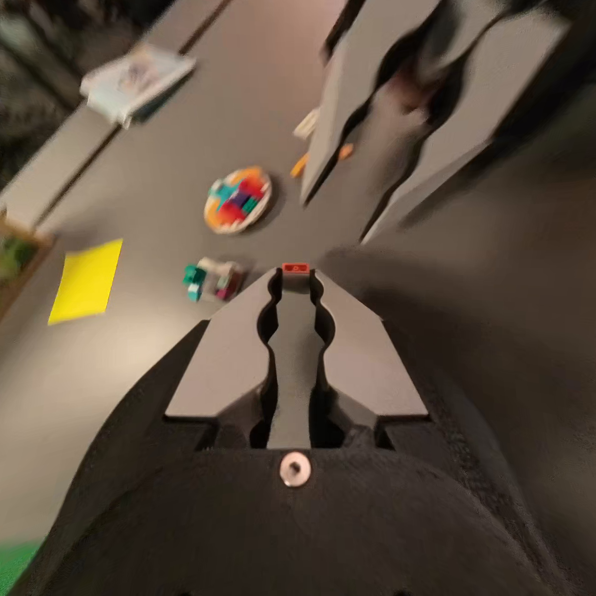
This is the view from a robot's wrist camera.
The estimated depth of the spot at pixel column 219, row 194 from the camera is 22.9 cm.
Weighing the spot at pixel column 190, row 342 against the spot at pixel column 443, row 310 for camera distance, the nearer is the spot at pixel column 190, row 342.
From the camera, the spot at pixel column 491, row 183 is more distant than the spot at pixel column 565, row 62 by 7.0 cm.
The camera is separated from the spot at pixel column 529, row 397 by 12.4 cm.
